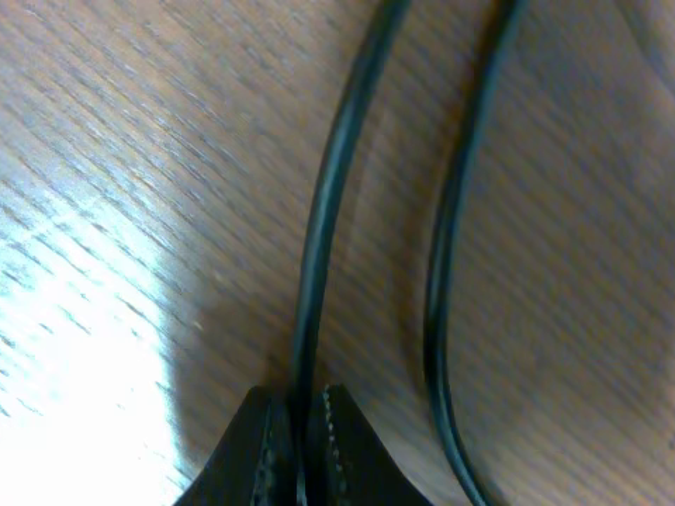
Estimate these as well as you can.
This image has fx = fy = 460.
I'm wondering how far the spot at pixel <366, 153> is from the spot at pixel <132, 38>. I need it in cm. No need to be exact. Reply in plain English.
About 5 cm, straight-line.
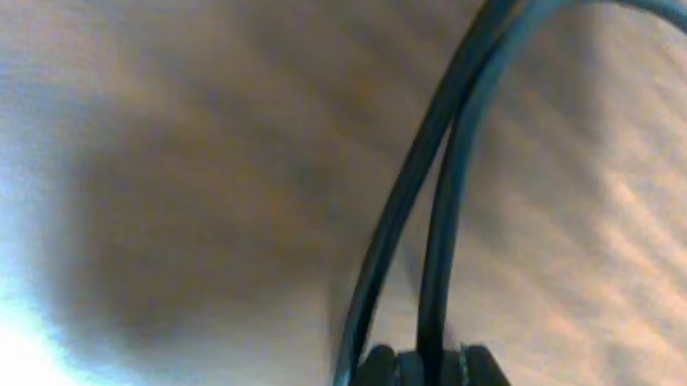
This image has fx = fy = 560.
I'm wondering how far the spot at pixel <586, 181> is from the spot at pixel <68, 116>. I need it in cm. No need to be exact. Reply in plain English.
About 12 cm, straight-line.
